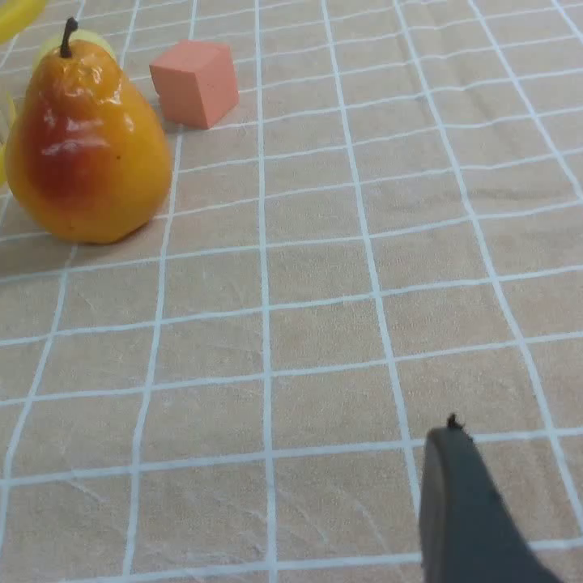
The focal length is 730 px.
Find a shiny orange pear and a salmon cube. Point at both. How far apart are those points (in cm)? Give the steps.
Shiny orange pear: pixel (88, 154), depth ~ 31.9 cm
Salmon cube: pixel (195, 83), depth ~ 40.6 cm
Gap across the image ~ 7.0 cm
Depth gap = 40.6 - 31.9 = 8.7 cm
Distance = sqrt(gap across the image**2 + depth gap**2) = sqrt(7.0**2 + 8.7**2) = 11.2 cm
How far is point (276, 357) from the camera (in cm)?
29.0
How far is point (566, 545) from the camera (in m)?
0.215
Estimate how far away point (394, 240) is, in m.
0.327
